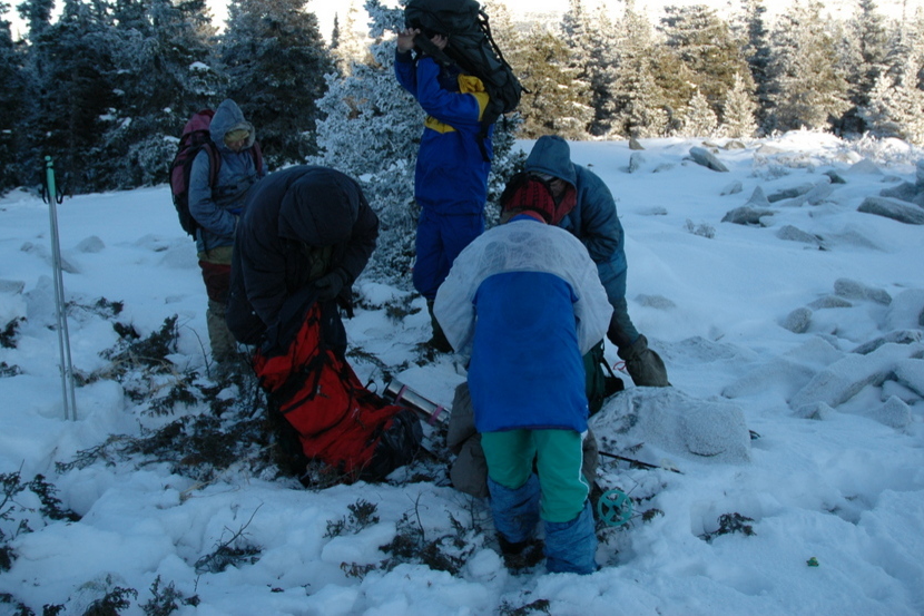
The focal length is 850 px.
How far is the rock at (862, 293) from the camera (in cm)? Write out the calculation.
Opposite edges: (833, 286), (890, 296)
Actual span: about 36.5 cm
Span in pixels = sqrt((890 - 833)^2 + (296 - 286)^2) = 58 px
Depth = focal length * actual span / span in pixels = 850 * 36.5 / 58 = 534.9 cm
